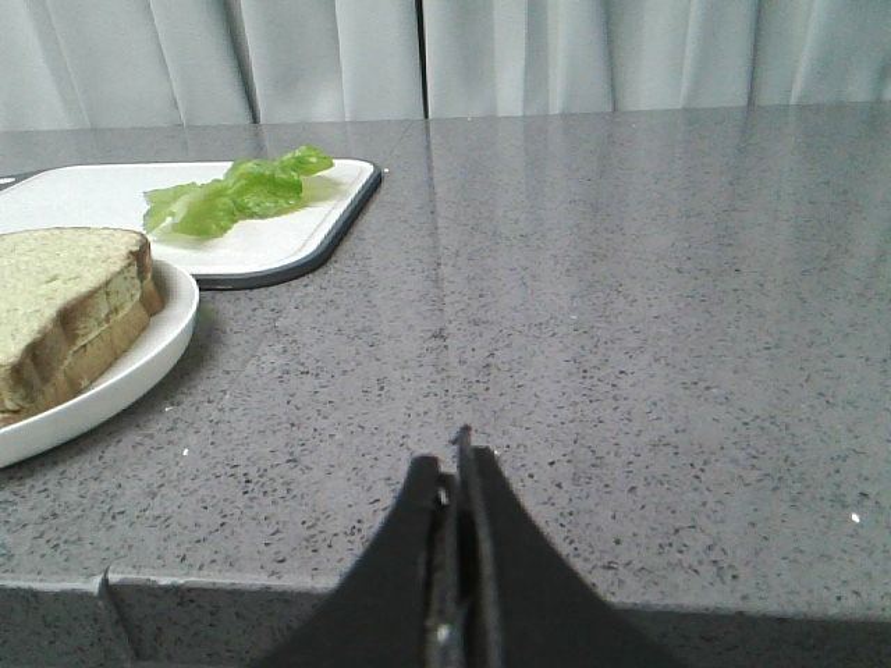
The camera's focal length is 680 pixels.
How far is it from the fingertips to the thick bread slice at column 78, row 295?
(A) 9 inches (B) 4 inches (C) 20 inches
A
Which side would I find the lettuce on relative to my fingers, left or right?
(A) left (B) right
A
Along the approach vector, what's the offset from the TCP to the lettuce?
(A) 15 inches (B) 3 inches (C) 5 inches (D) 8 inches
A
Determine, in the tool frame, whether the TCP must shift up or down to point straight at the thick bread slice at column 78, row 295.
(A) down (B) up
A
